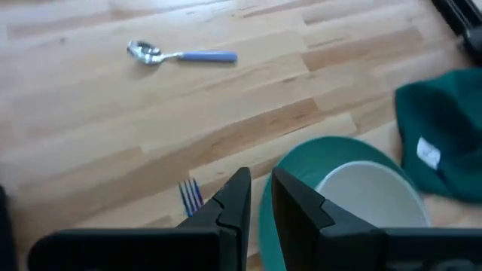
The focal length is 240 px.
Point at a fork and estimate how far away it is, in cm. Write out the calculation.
Position in the image: (190, 191)
Edge pixels: (182, 200), (200, 194)
Span in the image = sqrt((200 - 182)^2 + (200 - 194)^2) = 19 px
Actual span ≈ 2.7 cm
Depth = focal length * actual span / span in the image = 240 * 2.7 / 19 = 34.1 cm
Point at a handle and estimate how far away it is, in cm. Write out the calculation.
Position in the image: (203, 56)
Edge pixels: (178, 56), (236, 56)
Span in the image = 236 - 178 = 58 px
Actual span ≈ 9.4 cm
Depth = focal length * actual span / span in the image = 240 * 9.4 / 58 = 38.9 cm
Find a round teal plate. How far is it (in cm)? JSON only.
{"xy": [325, 153], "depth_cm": 36.6}
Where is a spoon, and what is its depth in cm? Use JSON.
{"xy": [146, 53], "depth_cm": 38.4}
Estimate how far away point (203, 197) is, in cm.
34.2
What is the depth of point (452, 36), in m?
0.53
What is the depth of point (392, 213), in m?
0.32
